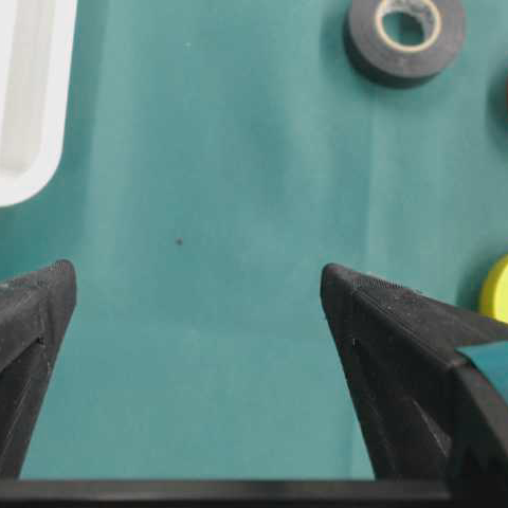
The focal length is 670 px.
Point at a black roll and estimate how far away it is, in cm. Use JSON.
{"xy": [394, 64], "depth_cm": 37.4}
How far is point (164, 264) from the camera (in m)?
0.371
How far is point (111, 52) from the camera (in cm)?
38.7
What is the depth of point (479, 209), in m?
0.382
